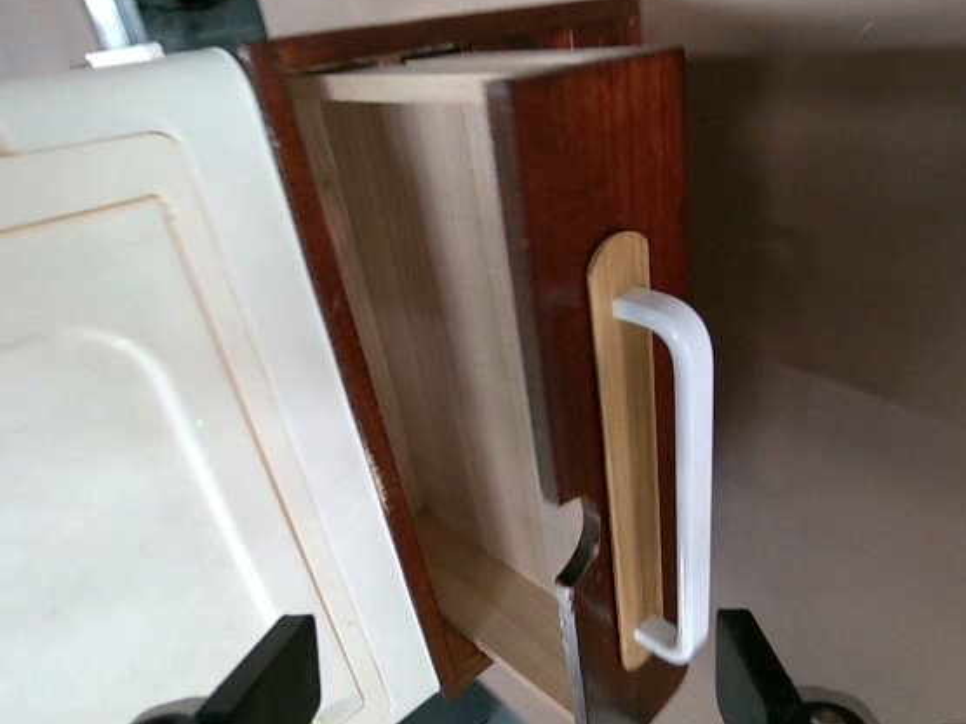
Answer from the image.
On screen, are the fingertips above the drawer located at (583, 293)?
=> no
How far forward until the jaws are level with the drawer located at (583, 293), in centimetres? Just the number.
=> 6.4
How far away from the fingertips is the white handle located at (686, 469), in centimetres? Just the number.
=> 9.3
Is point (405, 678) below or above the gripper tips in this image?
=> below
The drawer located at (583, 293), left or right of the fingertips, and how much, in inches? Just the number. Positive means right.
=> +0.8
